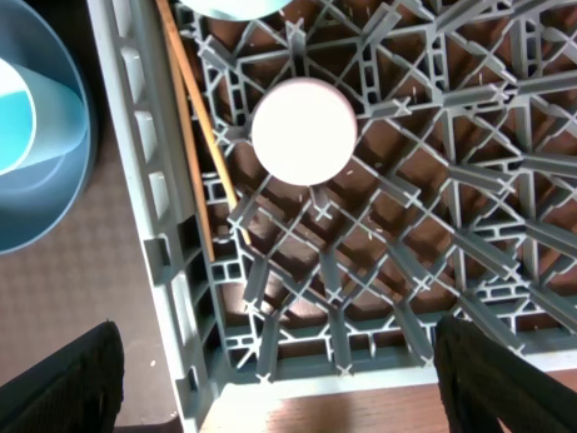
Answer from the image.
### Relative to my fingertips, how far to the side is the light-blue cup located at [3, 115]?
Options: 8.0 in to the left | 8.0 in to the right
8.0 in to the left

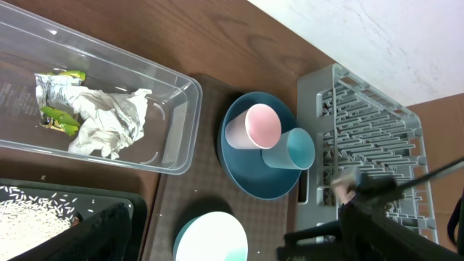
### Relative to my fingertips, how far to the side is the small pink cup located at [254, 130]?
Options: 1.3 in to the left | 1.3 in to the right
1.3 in to the right

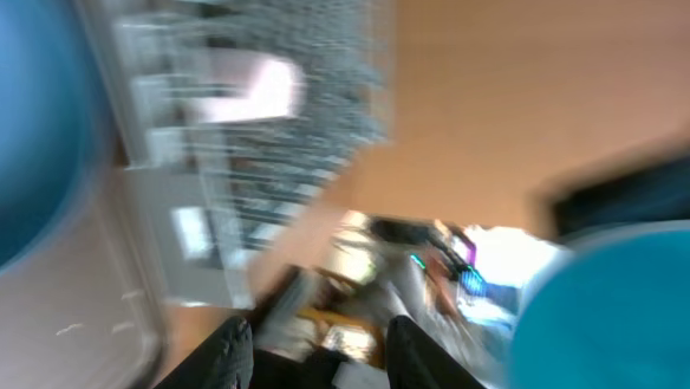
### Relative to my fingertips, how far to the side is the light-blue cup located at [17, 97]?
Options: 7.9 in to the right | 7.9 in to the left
7.9 in to the left

